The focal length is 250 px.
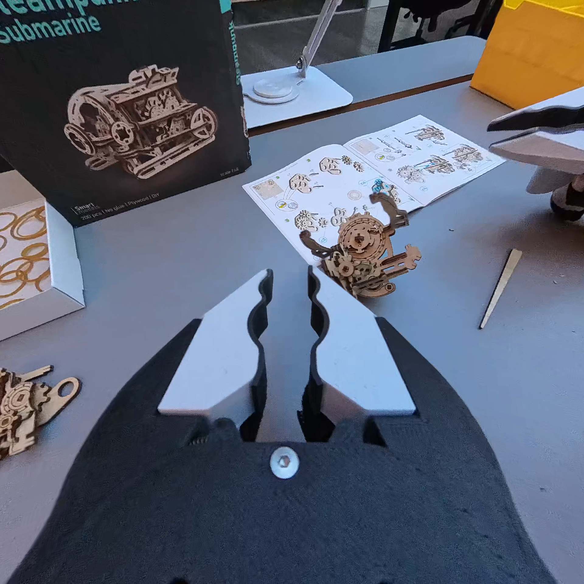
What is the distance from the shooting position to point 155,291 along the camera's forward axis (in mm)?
213

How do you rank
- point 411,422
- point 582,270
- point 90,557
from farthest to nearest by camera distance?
1. point 582,270
2. point 411,422
3. point 90,557

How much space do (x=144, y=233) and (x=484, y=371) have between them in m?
0.322

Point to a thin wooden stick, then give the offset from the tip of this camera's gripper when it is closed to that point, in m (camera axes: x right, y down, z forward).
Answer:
[501,287], offset (0.185, 0.010, 0.063)

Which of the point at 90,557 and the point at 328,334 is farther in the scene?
the point at 328,334

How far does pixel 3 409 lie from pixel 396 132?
0.487m

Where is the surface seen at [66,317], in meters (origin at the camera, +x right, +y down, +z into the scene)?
(-0.184, 0.021, 0.200)

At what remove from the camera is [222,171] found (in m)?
0.284

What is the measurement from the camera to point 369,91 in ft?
1.361

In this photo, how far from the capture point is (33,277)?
217 millimetres

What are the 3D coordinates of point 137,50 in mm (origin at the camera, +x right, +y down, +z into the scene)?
(-112, -175, 177)

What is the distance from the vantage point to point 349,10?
3424mm

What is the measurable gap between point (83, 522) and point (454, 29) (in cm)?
428.5

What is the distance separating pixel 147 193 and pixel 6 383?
0.194 metres

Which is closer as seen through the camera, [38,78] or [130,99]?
[38,78]

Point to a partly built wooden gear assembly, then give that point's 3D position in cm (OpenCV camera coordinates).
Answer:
(360, 249), at (5.6, -3.4, 19.9)

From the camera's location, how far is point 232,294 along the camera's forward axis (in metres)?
0.108

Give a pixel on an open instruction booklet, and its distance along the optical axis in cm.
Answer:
[363,177], 28.7 cm

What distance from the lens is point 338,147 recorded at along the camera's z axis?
318 mm

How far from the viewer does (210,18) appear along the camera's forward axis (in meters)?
0.184

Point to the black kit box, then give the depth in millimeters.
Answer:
[120, 104], 195 millimeters
